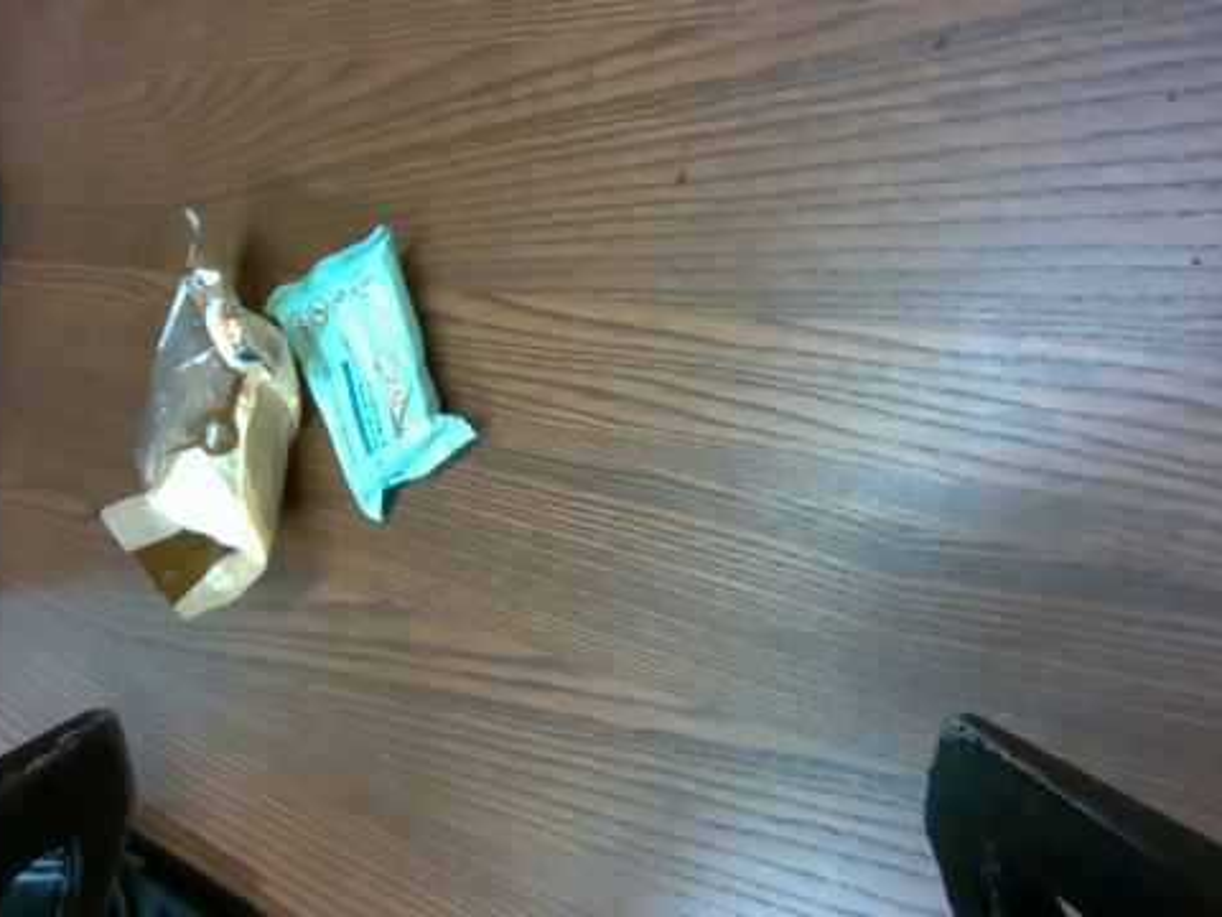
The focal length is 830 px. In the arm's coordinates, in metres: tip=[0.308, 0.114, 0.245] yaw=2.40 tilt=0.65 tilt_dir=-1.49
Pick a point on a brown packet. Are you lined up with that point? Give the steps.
Brown packet: at (194, 526)
Spot straight below the gripper: (848, 545)
Gap right in the image ~ -0.302 m
Gap up in the image ~ -0.004 m
Image right, in the arm's axes = (cos(yaw), sin(yaw)) = (cos(2.40), sin(2.40)) = (-0.737, 0.675)
Image up, in the arm's axes = (-sin(yaw), cos(yaw)) = (-0.675, -0.737)
Move = gap right * image right + gap up * image up = -0.302 * (-0.737, 0.675) + (-0.004) * (-0.675, -0.737) = (0.225, -0.201) m
Goal = tip + move = (0.308, 0.114) + (0.225, -0.201) = (0.533, -0.087) m
Distance to move = sqrt(0.225**2 + (-0.201)**2) = 0.302 m
Lined up (within 0.02 m)? 0.302 >= 0.02, so no
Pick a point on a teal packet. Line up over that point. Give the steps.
Teal packet: at (342, 314)
Spot straight below the gripper: (848, 545)
Gap right in the image ~ -0.231 m
Gap up in the image ~ 0.101 m
Image right, in the arm's axes = (cos(yaw), sin(yaw)) = (cos(2.40), sin(2.40)) = (-0.737, 0.675)
Image up, in the arm's axes = (-sin(yaw), cos(yaw)) = (-0.675, -0.737)
Move = gap right * image right + gap up * image up = -0.231 * (-0.737, 0.675) + 0.101 * (-0.675, -0.737) = (0.102, -0.230) m
Goal = tip + move = (0.308, 0.114) + (0.102, -0.230) = (0.410, -0.116) m
Distance to move = sqrt(0.102**2 + (-0.230)**2) = 0.252 m
Lined up already (within 0.02 m)? 0.252 >= 0.02, so no
